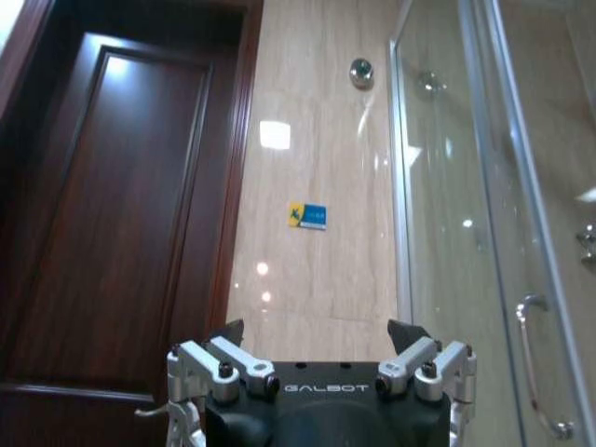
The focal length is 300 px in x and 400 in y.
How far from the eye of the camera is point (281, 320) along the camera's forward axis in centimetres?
86.7

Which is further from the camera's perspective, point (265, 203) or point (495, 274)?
point (265, 203)

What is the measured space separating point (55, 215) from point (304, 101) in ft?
2.891

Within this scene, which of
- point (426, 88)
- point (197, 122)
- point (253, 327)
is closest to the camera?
point (253, 327)

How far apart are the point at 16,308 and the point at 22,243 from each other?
0.156 m

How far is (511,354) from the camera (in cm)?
50.8

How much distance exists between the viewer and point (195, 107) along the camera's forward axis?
1.167 metres

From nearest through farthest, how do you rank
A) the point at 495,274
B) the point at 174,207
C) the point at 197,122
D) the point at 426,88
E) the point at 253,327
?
the point at 495,274
the point at 253,327
the point at 426,88
the point at 174,207
the point at 197,122

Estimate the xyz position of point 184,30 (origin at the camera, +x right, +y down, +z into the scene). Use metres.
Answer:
(-0.483, -0.616, 1.257)

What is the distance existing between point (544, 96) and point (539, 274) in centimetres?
102.0

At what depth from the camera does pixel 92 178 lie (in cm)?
103.9

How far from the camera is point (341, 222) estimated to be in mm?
977

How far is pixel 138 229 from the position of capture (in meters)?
1.005

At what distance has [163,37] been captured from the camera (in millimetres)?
1253

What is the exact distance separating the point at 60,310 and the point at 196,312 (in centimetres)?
40.0

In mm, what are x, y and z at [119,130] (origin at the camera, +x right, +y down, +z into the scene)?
(-664, -266, 1105)

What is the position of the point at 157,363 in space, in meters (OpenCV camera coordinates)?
(-0.424, 0.302, 0.893)

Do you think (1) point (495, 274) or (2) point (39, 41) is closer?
(1) point (495, 274)

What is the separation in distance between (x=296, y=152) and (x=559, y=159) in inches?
39.21

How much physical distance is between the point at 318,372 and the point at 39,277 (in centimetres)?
113.5

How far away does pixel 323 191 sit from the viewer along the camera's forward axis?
1.003 meters

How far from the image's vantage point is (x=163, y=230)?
101.4cm

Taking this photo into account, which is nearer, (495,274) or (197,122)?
(495,274)
